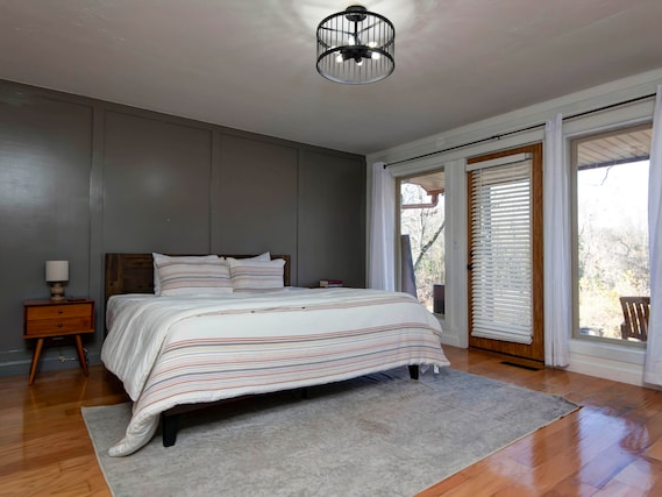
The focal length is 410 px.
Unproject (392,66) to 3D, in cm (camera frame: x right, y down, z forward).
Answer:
(38, -112, 249)

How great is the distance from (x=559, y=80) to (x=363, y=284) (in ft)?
11.6

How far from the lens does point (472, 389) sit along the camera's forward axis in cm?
299

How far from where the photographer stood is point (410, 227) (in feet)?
17.9

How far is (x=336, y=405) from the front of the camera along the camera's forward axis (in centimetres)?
270

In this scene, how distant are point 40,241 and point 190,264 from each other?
127 cm

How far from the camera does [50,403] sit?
2.82m

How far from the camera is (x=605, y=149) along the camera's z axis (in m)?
3.50

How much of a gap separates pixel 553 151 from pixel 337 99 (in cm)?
204

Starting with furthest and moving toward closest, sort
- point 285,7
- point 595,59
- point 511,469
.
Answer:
1. point 595,59
2. point 285,7
3. point 511,469

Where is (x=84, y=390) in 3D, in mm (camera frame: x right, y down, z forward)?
(-1832, 1057, 3098)

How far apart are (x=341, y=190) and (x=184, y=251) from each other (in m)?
2.31

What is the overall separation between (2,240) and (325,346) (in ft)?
9.67

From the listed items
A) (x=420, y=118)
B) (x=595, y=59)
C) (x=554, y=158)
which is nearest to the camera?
(x=595, y=59)

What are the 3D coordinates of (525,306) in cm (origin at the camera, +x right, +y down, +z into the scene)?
(193, 58, 394)

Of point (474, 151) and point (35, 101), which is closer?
point (35, 101)

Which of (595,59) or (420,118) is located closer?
(595,59)

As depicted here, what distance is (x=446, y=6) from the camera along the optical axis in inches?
91.9

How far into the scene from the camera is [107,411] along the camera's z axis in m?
2.64

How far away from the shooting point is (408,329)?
3116 mm

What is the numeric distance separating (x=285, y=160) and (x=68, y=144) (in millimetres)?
2277

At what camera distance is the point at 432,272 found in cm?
510

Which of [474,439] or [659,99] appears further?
[659,99]
